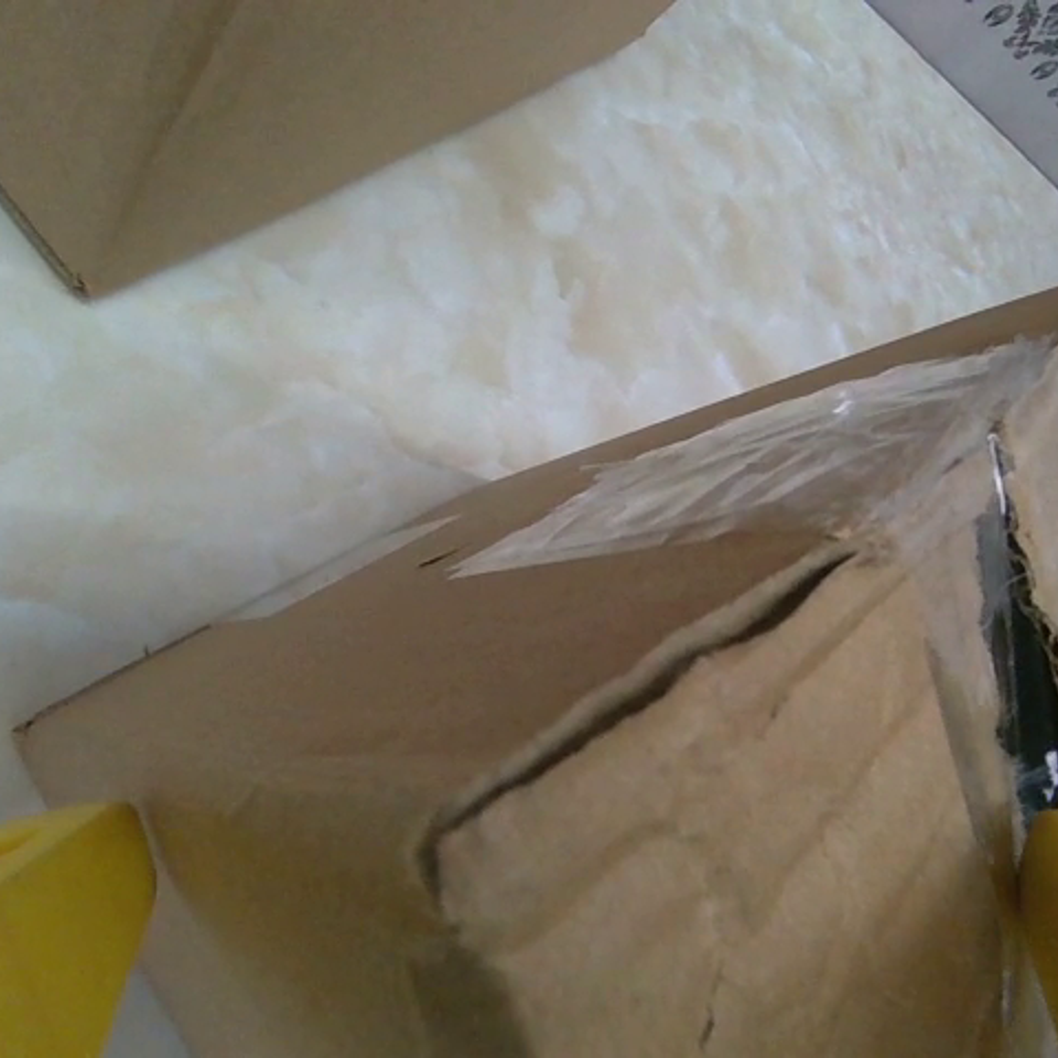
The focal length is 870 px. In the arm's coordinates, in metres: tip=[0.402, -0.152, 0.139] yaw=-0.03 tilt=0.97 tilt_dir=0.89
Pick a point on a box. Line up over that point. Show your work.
Box: at (620, 794)
Spot straight below the gripper: (581, 852)
Error right in the picture ≈ -0.025 m (measured in the arm's xy plane; from this camera angle, the point appears right of the landing spot)
Error up in the picture ≈ 0.007 m
Picture right, in the arm's axes = (cos(yaw), sin(yaw)) = (cos(-0.03), sin(-0.03)) = (1.000, -0.030)
Picture up, in the arm's axes = (-sin(yaw), cos(yaw)) = (0.030, 1.000)
Move = error right * picture right + error up * picture up = -0.025 * (1.000, -0.030) + 0.007 * (0.030, 1.000) = (-0.025, 0.008) m
Target = tip + move = (0.402, -0.152) + (-0.025, 0.008) = (0.377, -0.144) m
Distance to move = sqrt((-0.025)^2 + 0.008^2) = 0.026 m
Lined up before the move (within 0.02 m)? 0.026 >= 0.02, so no
